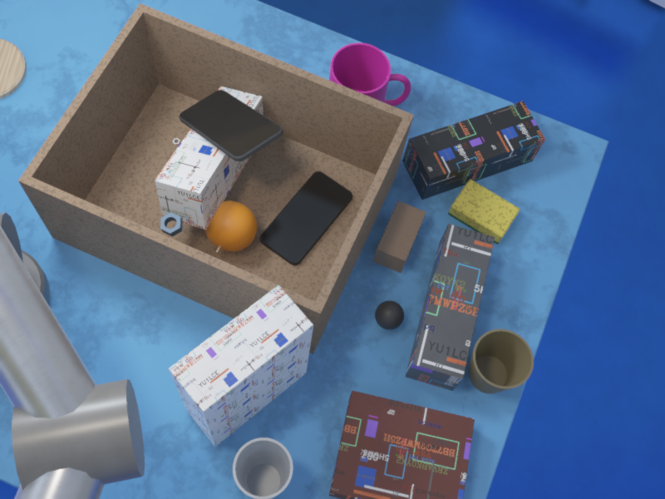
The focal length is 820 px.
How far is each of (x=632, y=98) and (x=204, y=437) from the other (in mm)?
1510

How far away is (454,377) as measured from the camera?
40.89 inches

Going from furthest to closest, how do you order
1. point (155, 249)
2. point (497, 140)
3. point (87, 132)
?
point (497, 140)
point (87, 132)
point (155, 249)

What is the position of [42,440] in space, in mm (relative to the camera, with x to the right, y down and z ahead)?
(-256, 169, 723)

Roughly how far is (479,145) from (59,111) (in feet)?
2.047

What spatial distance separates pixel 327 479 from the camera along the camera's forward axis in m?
1.039

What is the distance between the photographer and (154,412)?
1057mm

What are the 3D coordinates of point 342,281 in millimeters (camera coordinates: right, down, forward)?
(12, 41, 1059)

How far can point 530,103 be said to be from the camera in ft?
6.699

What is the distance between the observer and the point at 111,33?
1.284 meters

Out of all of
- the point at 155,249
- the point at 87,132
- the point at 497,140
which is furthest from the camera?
the point at 497,140

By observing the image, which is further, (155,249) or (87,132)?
(87,132)

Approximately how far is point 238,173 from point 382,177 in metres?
0.229

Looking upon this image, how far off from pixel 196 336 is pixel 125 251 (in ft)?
0.491

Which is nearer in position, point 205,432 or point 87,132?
point 205,432

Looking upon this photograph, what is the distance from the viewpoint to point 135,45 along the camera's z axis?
1.114 meters

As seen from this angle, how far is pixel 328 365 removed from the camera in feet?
3.602

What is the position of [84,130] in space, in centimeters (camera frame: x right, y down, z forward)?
(-32.6, -15.6, 107.4)

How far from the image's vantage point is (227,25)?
130.6 centimetres

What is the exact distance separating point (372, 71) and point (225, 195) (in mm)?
297

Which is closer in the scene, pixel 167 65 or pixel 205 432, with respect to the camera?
pixel 205 432

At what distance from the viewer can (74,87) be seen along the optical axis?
1240 mm

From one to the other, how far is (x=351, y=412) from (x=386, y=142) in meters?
0.369
